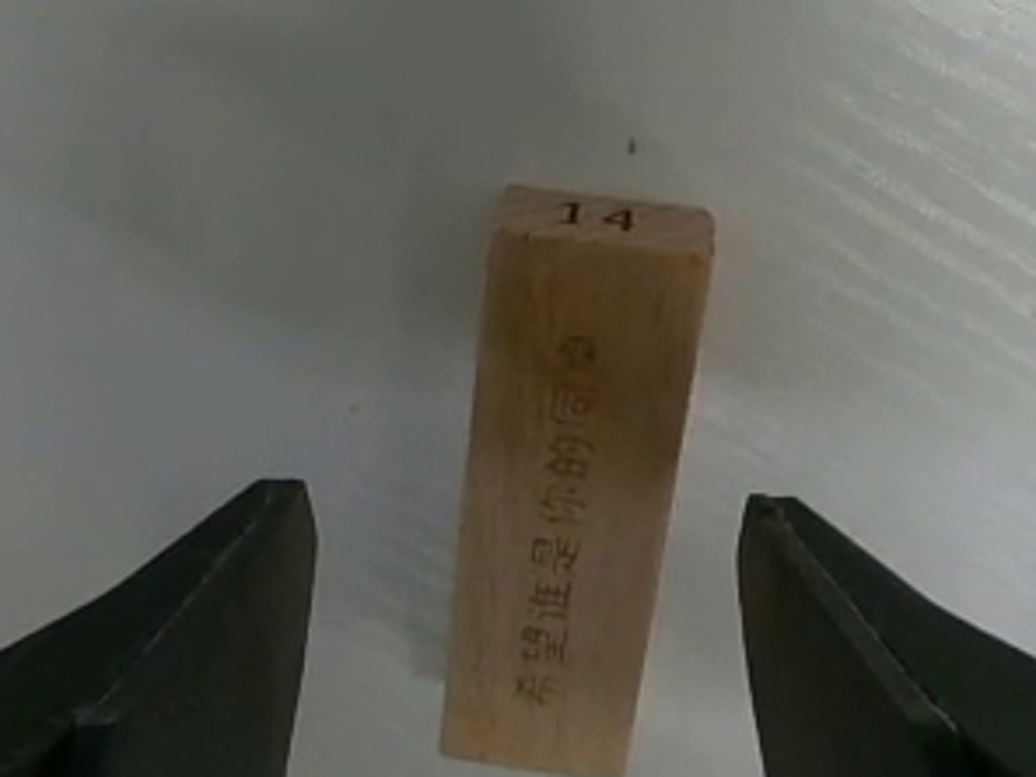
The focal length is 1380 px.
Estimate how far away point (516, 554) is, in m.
0.167
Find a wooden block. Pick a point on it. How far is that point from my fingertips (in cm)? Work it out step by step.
Where the fingertips would meet: pixel (513, 529), depth ≈ 14.9 cm
Wooden block: pixel (596, 292), depth ≈ 15.4 cm
Forward = object depth − fingertip depth = 15.4 − 14.9 = 0.5 cm
Right of the fingertips ≈ 0.9 cm
Down from the fingertips ≈ -2.6 cm
Distance = √(forward² + right² + down²) = √(0.5² + 0.9² + (-2.6)²) = 2.8 cm
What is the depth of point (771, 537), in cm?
12.6
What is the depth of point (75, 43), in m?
0.162
